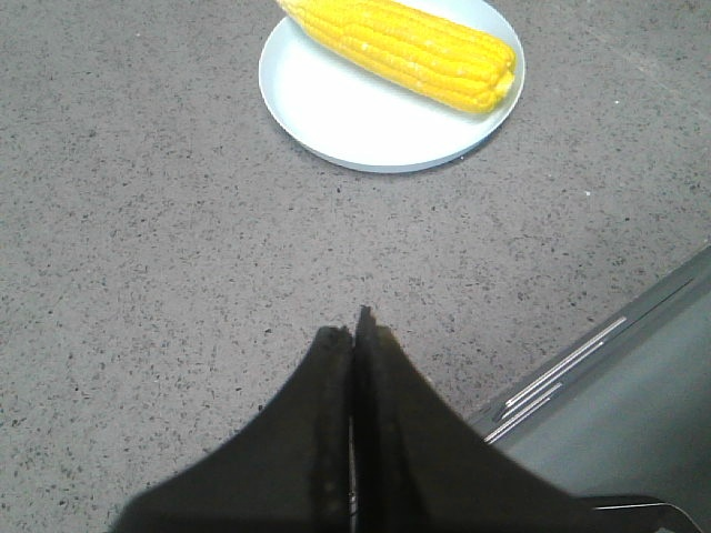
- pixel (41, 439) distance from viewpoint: 282 millimetres
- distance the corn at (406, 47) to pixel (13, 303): 286 millimetres
